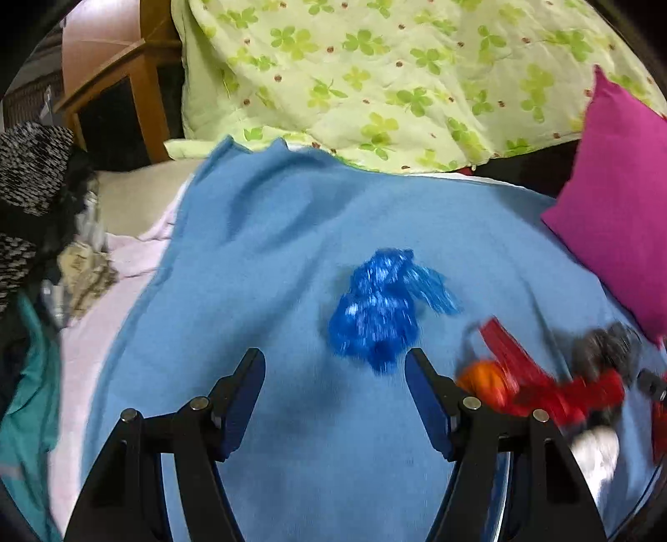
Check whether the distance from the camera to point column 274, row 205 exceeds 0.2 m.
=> Yep.
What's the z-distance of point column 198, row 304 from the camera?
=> 26.9 cm.
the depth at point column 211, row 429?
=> 6.5 cm.
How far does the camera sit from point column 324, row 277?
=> 28.9 cm.
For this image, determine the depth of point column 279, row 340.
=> 23.4 cm.
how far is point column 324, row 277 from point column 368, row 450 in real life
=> 18.7 cm.
